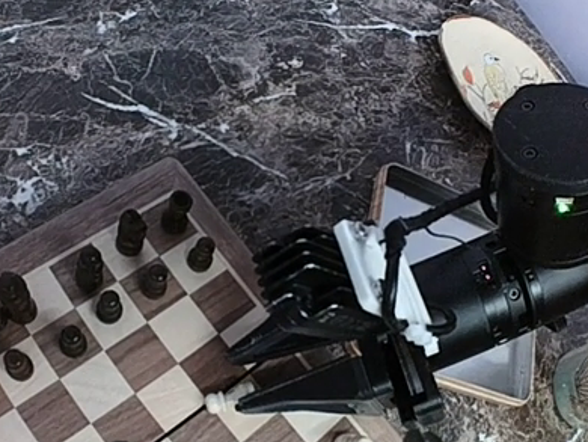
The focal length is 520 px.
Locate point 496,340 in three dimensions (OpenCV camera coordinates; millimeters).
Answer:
(100, 59, 238)

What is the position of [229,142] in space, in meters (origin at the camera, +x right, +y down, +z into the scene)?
(-0.050, -0.061, 0.396)

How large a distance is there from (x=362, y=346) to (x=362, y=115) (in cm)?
27.5

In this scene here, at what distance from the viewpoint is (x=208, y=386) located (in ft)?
0.935

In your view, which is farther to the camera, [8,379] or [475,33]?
[475,33]

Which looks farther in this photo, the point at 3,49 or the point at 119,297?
the point at 3,49

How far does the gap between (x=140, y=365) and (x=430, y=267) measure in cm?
16.6

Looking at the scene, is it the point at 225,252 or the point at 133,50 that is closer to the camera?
the point at 225,252

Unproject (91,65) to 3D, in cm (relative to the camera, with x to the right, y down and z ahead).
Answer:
(-16.3, -12.4, 38.1)

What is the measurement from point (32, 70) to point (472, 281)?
347 millimetres

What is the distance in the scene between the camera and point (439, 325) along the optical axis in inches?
8.91

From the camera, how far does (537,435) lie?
376mm

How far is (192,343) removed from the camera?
292 mm

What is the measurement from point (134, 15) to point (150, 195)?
197 millimetres

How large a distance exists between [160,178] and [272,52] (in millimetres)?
189

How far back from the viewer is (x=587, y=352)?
37.9cm

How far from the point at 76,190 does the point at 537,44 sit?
63.8 cm

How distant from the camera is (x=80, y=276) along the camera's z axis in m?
0.272

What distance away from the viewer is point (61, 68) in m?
0.369

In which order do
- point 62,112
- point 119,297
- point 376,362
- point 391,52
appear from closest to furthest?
point 376,362 < point 119,297 < point 62,112 < point 391,52

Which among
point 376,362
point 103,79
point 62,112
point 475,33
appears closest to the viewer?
point 376,362

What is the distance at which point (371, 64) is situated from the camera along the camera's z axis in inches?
19.57

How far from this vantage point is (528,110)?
0.645 feet
